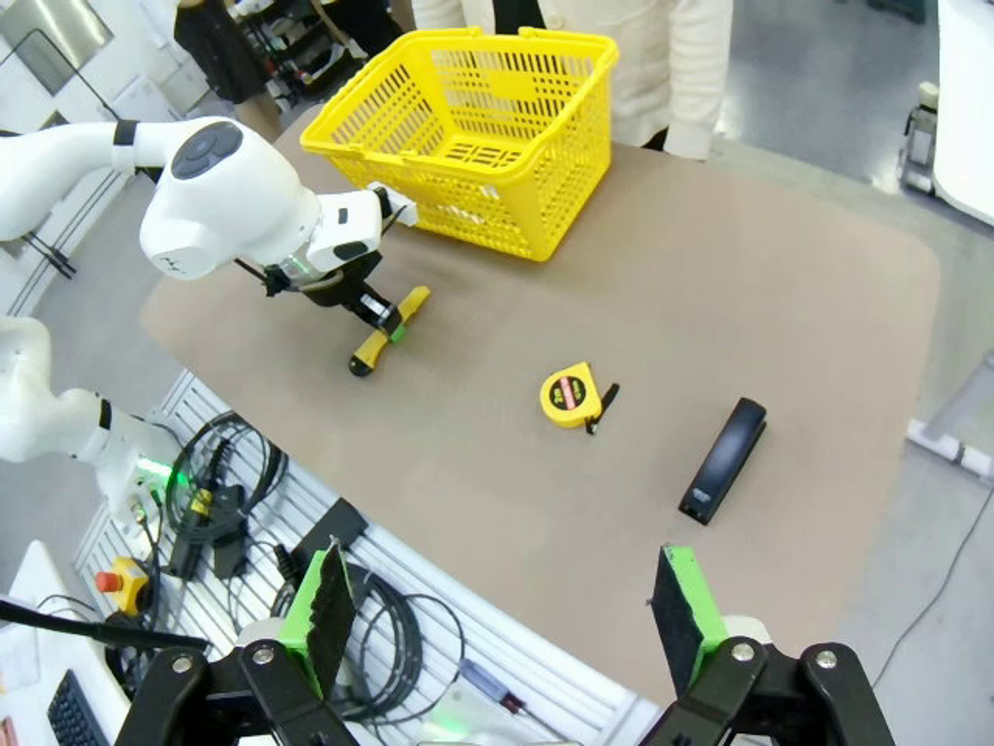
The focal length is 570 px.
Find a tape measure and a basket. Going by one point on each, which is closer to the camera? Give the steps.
Tape measure: at (570, 403), depth ≈ 56.1 cm
Basket: at (488, 128), depth ≈ 76.5 cm
Compare the depths: 56.1 < 76.5
Closer: tape measure
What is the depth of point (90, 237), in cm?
333.9
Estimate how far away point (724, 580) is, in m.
0.458
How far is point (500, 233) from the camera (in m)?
0.644
